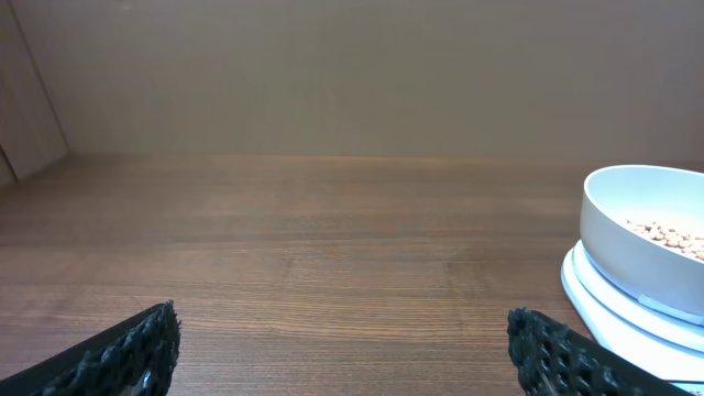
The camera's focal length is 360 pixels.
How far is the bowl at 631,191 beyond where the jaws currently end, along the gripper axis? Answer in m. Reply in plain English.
Along the gripper's pointing direction, the bowl at 631,191 lies ahead of the fingertips by 0.247 m.
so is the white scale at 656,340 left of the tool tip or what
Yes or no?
No.
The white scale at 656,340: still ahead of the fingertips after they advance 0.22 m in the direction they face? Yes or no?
No.
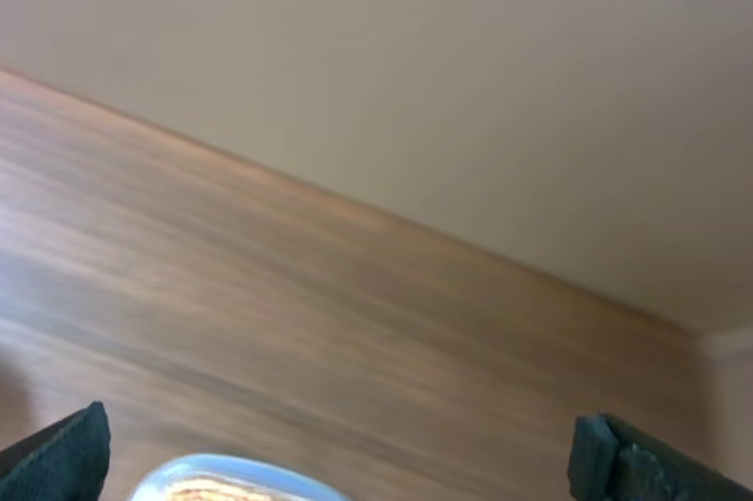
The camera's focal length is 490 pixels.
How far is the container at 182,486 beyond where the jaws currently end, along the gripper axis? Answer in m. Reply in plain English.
Along the gripper's pointing direction, the container at 182,486 lies ahead of the fingertips by 0.168 m.
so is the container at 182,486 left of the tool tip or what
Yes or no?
Yes.
